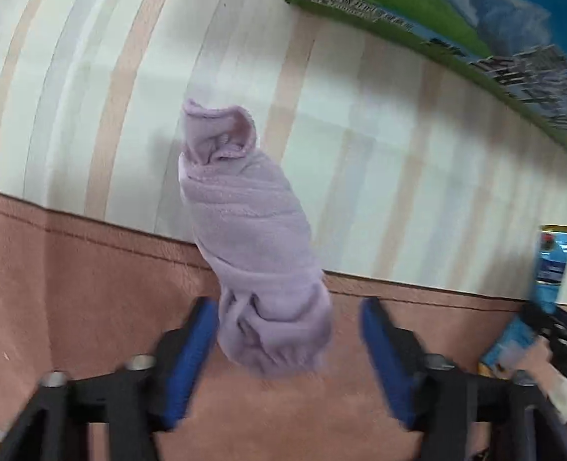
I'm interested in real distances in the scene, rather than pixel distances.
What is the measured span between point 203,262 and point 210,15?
125 millimetres

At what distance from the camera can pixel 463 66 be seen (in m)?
0.14

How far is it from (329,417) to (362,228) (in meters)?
0.14

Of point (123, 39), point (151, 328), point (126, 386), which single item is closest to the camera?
point (126, 386)

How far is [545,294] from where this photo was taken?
165mm

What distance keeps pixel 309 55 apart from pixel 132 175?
0.343 feet

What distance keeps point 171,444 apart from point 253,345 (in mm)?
137

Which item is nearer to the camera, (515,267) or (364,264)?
(364,264)

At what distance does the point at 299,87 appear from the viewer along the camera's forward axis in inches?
5.45

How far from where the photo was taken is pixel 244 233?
122 millimetres

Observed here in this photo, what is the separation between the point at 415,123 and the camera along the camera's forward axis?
6.00 inches

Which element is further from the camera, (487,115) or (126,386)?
(487,115)

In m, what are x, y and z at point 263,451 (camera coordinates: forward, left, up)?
(0.193, 0.015, -0.170)

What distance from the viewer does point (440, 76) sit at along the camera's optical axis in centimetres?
14.9

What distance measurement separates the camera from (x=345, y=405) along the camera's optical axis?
0.19m

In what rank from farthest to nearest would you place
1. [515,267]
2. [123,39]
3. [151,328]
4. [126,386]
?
[515,267]
[151,328]
[123,39]
[126,386]

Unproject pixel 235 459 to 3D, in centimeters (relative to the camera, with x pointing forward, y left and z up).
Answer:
(19.2, 3.7, -18.0)

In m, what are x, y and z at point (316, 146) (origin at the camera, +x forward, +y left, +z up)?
(0.147, -0.016, 0.041)

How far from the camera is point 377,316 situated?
0.11 m

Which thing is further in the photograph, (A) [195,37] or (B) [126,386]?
(A) [195,37]

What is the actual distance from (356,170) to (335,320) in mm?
85

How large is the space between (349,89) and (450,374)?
0.438 feet

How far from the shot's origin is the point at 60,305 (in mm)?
142
